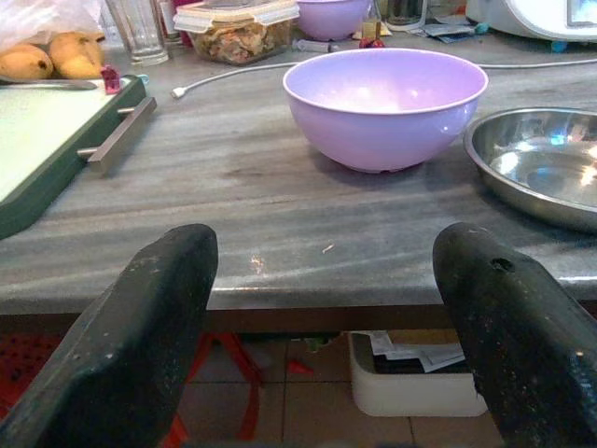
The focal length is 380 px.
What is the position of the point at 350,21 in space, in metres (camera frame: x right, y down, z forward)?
(0.072, -0.311, 0.581)

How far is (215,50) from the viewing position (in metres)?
0.536

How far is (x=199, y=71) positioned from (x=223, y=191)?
1.056ft

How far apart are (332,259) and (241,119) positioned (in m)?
0.222

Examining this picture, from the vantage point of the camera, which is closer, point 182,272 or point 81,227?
point 182,272

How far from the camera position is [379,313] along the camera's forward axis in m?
0.215

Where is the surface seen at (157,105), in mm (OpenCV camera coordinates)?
(-168, -135, 431)

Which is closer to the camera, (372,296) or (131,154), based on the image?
(372,296)

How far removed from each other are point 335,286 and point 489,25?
22.65 inches

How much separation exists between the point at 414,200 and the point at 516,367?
20.0 cm

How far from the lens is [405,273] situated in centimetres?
20.8

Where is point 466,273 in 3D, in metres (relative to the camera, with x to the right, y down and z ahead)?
(0.036, 0.011, 0.083)

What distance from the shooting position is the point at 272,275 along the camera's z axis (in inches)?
8.34

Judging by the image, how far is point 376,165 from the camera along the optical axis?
0.844 ft

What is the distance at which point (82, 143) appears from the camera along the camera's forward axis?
319mm

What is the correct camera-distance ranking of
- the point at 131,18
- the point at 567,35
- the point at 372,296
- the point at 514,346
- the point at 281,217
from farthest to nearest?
the point at 131,18, the point at 567,35, the point at 281,217, the point at 372,296, the point at 514,346

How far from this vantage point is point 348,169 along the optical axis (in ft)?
0.960

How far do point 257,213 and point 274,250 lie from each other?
0.132 feet

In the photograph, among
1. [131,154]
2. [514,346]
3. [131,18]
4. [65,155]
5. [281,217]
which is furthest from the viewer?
[131,18]

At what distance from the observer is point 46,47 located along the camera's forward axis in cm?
47.5

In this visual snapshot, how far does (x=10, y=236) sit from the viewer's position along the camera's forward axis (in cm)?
24.8

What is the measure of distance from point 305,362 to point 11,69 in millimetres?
793

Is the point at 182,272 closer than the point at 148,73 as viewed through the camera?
Yes
